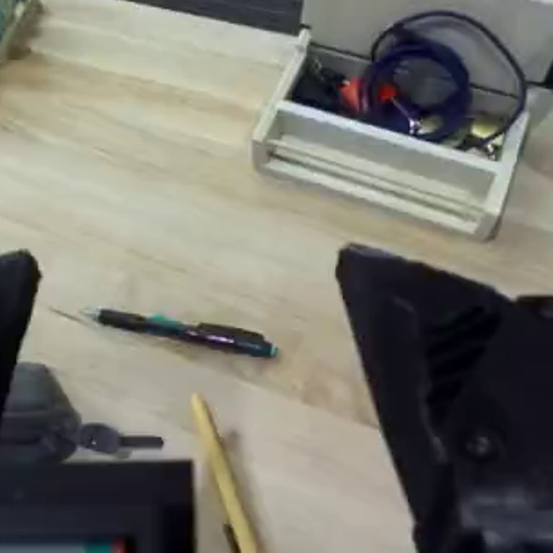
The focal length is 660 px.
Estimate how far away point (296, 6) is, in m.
1.83
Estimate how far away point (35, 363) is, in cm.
48.3
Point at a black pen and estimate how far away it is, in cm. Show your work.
Position in the image: (185, 330)
Endpoints: (97, 312), (277, 348)
Size in the image = sqrt((277 - 97)**2 + (348 - 312)**2) = 184 px
Actual size ~ 13.2 cm
Distance = focal length * actual size / size in the image = 660 * 13.2 / 184 = 47.3 cm
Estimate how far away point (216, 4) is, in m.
1.89
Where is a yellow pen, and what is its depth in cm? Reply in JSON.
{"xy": [222, 481], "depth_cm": 42.0}
